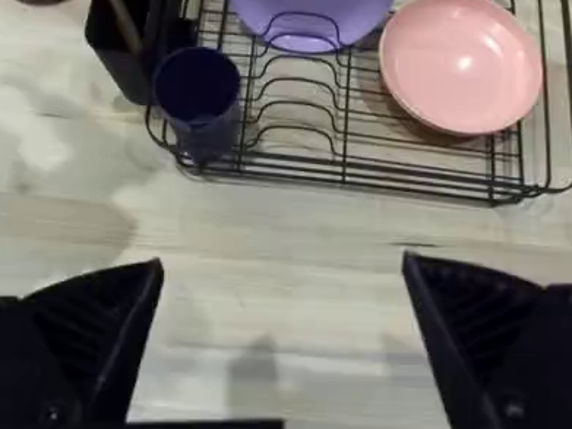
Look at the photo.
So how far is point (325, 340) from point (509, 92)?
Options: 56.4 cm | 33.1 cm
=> 33.1 cm
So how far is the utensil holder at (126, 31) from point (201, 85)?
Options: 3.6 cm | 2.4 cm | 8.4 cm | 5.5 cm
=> 8.4 cm
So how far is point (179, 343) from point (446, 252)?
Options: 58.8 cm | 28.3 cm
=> 28.3 cm
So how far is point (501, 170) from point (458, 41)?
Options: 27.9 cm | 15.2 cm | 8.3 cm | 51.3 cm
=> 15.2 cm
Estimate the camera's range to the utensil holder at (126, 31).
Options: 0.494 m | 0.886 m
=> 0.494 m
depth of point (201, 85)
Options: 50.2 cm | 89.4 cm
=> 50.2 cm
